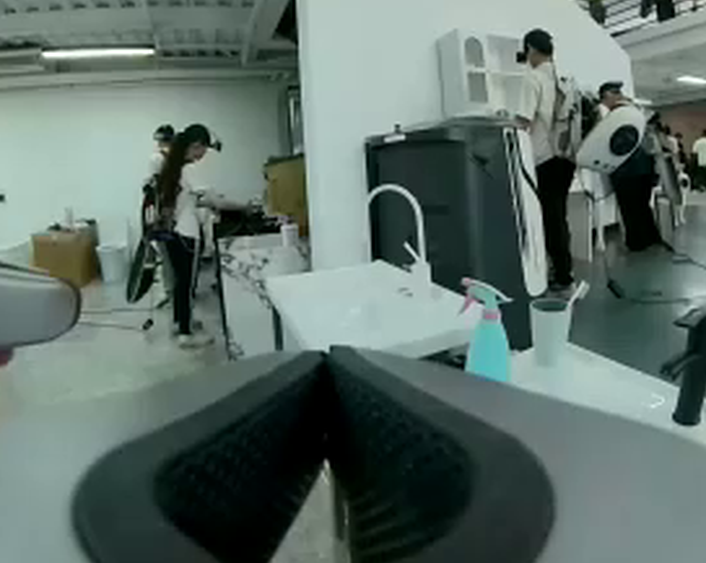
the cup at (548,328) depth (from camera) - 0.75m
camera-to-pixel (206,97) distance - 4.33m
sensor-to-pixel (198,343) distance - 2.63m
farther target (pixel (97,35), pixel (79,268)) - Pixel (79,268)
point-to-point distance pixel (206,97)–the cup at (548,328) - 4.83m
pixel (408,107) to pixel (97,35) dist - 3.49m
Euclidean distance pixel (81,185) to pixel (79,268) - 1.11m
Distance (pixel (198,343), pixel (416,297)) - 1.93m
